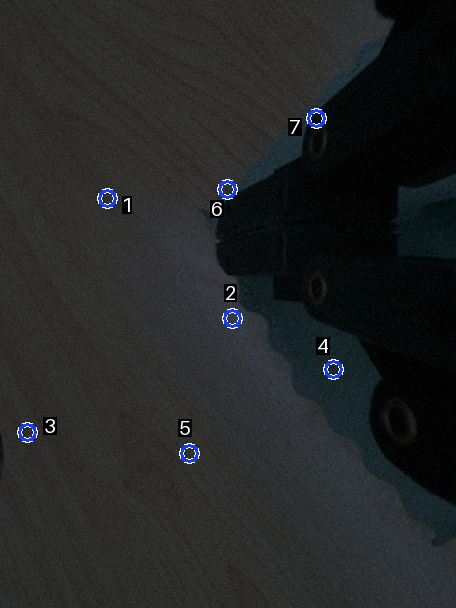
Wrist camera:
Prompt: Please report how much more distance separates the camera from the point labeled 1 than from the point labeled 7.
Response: by 10.4 centimeters

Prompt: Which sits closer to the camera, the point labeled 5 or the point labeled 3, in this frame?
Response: Going with the point labeled 5.

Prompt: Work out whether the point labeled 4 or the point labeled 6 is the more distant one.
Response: My answer is the point labeled 6.

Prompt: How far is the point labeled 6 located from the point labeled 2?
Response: Roughly 4.8 centimeters in a straight line.

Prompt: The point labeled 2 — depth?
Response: 14.8 centimeters.

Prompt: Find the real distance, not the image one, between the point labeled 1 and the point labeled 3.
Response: It comes to 11.3 centimeters.

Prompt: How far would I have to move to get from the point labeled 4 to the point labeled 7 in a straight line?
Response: Around 6.4 centimeters, point to point.

